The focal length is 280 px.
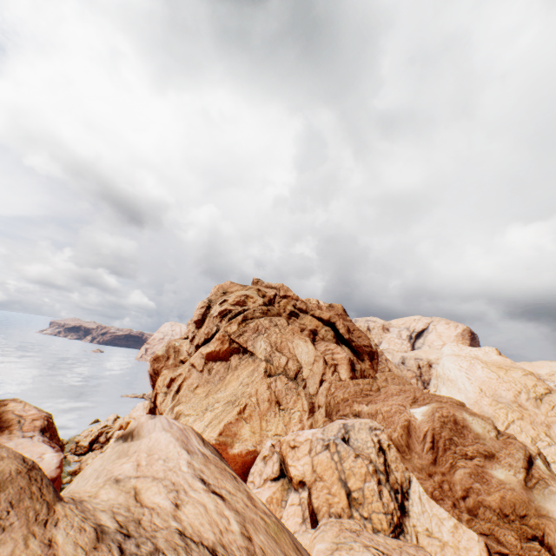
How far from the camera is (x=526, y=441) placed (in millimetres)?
26594

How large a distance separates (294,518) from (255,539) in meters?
23.8

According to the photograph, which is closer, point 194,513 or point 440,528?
point 194,513

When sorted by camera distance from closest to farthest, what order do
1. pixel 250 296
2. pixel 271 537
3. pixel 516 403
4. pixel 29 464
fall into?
pixel 29 464 < pixel 271 537 < pixel 516 403 < pixel 250 296

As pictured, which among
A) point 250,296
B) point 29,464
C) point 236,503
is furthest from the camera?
point 250,296

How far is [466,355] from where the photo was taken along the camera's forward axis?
37156mm

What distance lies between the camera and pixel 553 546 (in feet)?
61.3

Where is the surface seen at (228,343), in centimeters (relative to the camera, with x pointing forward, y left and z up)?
(3659, 646, -863)

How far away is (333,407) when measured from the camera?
32.7m

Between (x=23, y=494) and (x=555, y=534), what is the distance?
103 feet

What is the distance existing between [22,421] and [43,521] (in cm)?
4656

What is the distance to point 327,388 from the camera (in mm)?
35344

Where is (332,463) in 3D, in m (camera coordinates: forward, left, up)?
(23.19, -4.53, -15.47)

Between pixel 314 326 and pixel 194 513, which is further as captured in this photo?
pixel 314 326

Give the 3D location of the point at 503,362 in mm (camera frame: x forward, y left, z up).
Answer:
(33750, -27369, -10283)

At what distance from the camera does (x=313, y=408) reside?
108 feet

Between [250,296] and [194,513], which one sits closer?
[194,513]

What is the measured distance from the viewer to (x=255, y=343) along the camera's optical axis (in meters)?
36.8

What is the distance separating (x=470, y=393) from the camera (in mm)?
31703

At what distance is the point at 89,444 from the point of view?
56312 millimetres

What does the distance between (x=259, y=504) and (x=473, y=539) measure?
2706 centimetres

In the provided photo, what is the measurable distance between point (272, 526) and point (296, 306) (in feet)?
140

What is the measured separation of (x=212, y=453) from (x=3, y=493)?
253cm
